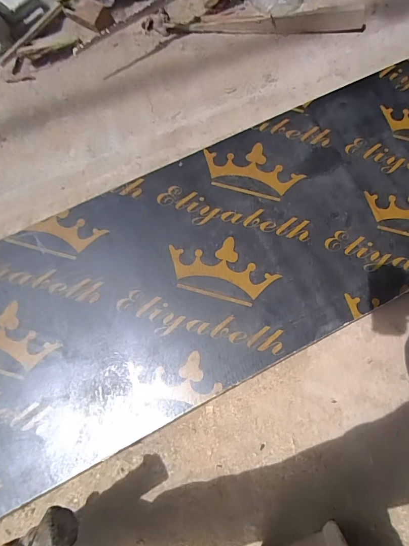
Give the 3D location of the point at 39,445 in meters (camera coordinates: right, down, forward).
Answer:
(-0.206, 0.224, 0.492)

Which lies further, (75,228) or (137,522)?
(75,228)

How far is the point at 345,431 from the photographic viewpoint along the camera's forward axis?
0.473 m

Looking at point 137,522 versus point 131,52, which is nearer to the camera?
point 137,522

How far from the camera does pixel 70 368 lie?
20.22 inches

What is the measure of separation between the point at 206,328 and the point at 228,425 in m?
0.147

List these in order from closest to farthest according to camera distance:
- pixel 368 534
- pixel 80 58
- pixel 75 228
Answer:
1. pixel 368 534
2. pixel 75 228
3. pixel 80 58

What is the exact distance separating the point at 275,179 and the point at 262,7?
49.0cm

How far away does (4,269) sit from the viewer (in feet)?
1.867

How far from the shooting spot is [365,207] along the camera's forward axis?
516 millimetres

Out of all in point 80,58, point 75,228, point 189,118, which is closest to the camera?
point 75,228

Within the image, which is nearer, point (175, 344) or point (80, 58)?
point (175, 344)

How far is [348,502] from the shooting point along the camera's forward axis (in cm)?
44.7

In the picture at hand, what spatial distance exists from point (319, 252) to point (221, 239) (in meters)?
0.153

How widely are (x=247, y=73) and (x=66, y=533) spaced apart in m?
0.783

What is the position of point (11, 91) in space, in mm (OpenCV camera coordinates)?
(-373, -366, 755)

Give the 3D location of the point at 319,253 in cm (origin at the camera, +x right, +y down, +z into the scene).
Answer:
(18.2, -3.1, 50.4)

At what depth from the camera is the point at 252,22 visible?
74.3cm

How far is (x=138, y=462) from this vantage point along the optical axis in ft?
1.667

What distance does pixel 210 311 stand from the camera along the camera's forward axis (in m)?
0.504

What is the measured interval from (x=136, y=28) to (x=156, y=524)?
0.914 metres

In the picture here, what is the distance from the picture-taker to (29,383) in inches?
20.35

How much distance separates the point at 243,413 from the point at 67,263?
0.346m
